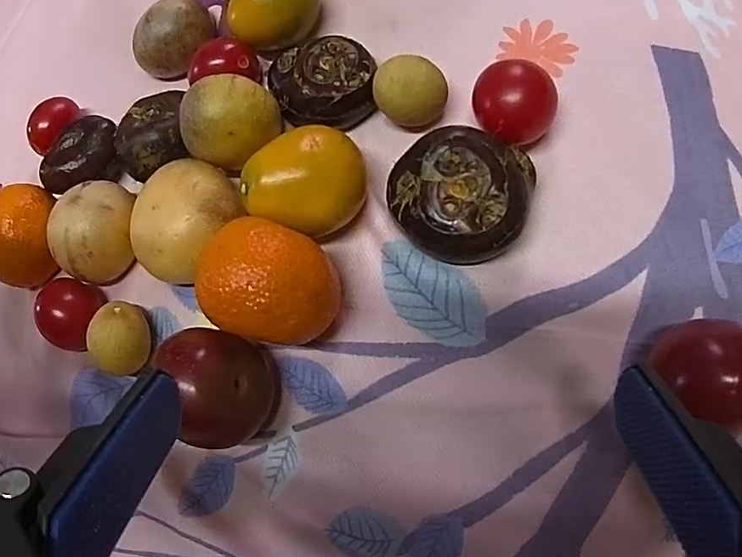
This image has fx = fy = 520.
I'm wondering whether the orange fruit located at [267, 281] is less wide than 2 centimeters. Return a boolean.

false

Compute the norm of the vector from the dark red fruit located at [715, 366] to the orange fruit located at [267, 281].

12.7 centimeters

